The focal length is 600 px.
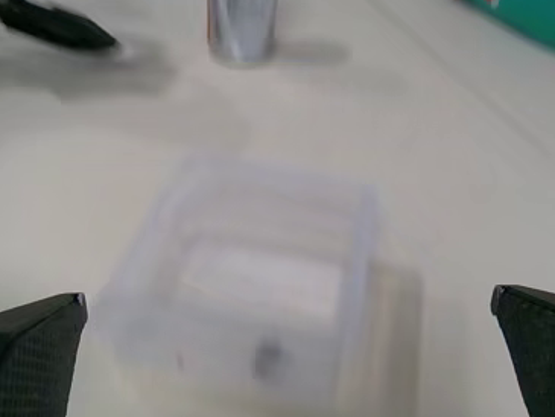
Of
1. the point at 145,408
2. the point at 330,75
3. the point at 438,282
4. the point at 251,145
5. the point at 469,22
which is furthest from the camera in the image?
the point at 469,22

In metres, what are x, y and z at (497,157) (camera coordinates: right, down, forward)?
(0.144, -0.033, 0.402)

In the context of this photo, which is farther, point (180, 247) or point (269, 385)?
point (180, 247)

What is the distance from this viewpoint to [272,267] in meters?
0.309

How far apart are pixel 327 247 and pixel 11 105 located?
25.6 centimetres

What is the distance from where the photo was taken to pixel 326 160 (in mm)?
388

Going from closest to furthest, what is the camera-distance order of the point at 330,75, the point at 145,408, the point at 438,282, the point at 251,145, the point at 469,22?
the point at 145,408
the point at 438,282
the point at 251,145
the point at 330,75
the point at 469,22

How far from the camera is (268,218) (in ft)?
1.108

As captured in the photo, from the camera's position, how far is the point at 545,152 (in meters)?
0.411

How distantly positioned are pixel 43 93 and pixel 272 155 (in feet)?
0.596

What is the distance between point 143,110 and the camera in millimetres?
427

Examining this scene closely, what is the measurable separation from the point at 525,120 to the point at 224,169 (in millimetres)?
226

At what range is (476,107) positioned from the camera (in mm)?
457

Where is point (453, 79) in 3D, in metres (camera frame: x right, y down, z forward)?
(0.139, -0.101, 0.490)

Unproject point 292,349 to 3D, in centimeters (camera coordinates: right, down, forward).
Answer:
(0.7, 6.3, 26.8)

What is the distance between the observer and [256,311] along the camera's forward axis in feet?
0.934

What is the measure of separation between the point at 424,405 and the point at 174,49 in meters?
0.364

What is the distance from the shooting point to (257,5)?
0.459 m

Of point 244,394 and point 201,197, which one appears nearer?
point 244,394

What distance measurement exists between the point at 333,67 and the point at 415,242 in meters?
0.216

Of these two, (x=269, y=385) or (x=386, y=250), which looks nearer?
(x=269, y=385)

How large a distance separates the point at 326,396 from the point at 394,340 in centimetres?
4.6

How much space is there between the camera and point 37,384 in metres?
0.075
